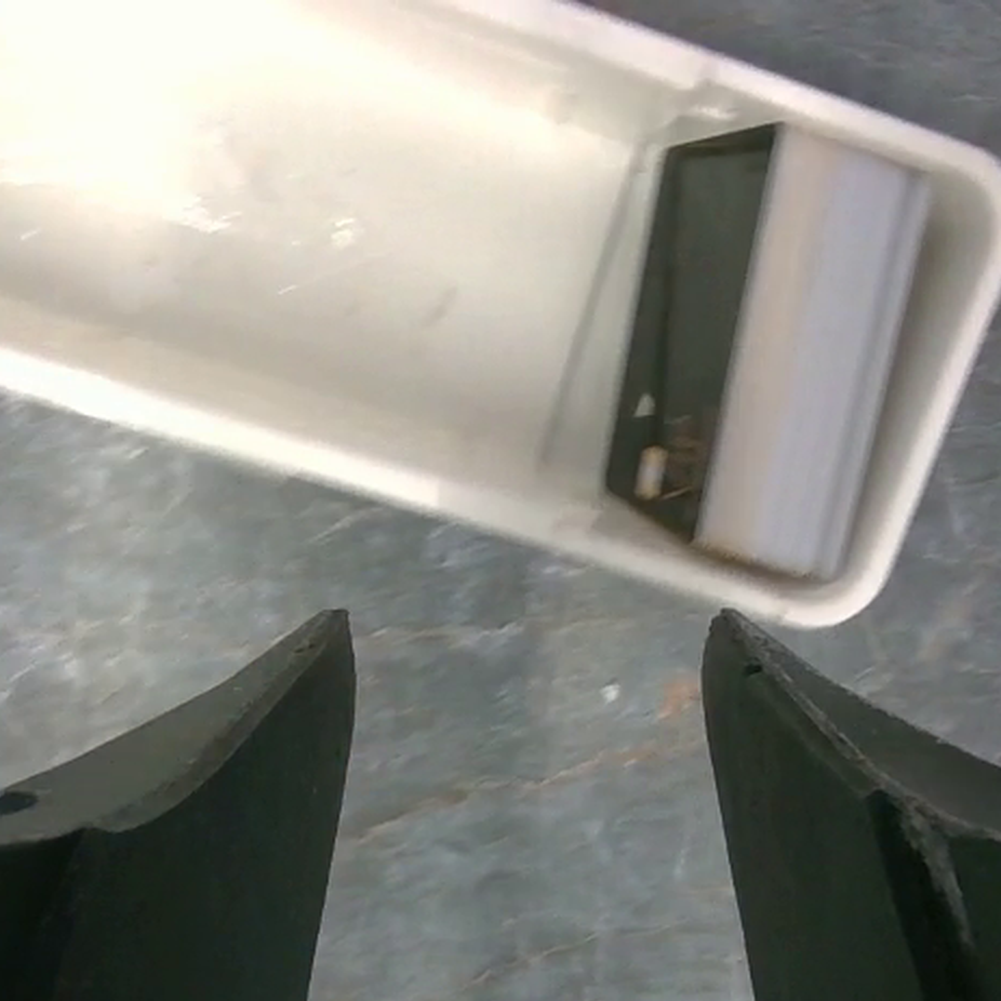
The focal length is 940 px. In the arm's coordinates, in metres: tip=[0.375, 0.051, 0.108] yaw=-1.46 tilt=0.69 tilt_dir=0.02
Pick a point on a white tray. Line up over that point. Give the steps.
White tray: pixel (254, 225)
Going straight down, the gripper lands at: (506, 511)
Offset right in the picture: about -0.060 m
Offset up in the picture: about 0.071 m
Picture right, in the arm's axes = (cos(yaw), sin(yaw)) = (cos(-1.46), sin(-1.46)) = (0.111, -0.994)
Picture up, in the arm's axes = (-sin(yaw), cos(yaw)) = (0.994, 0.111)
Move = offset right * picture right + offset up * picture up = -0.060 * (0.111, -0.994) + 0.071 * (0.994, 0.111) = (0.064, 0.068) m
Target = tip + move = (0.375, 0.051) + (0.064, 0.068) = (0.439, 0.119) m
Length of the move = sqrt(0.064^2 + 0.068^2) = 0.093 m
Lined up already (within 0.02 m)? 0.093 >= 0.02, so no
